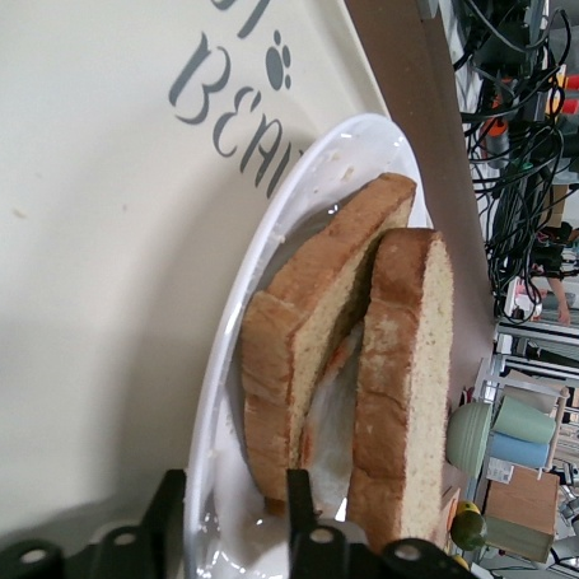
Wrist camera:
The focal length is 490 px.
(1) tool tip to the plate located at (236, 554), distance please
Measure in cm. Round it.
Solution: approximately 2 centimetres
